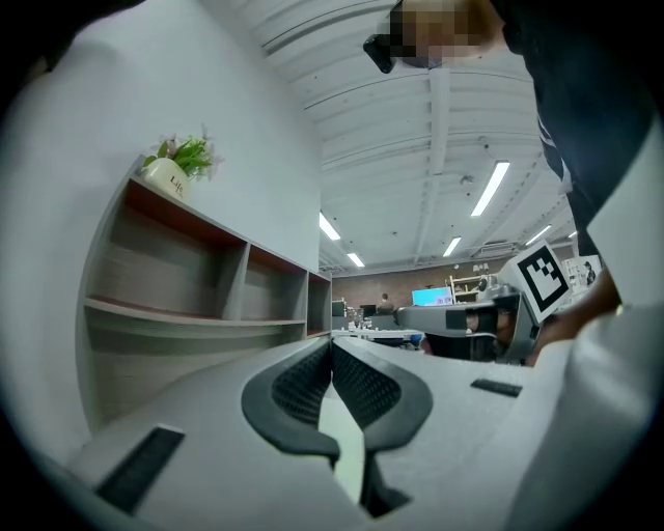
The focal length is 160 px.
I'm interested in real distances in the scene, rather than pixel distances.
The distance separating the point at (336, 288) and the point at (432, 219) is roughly 3.65m.
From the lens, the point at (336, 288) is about 5.43m away.
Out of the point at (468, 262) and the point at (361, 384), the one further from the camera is the point at (468, 262).
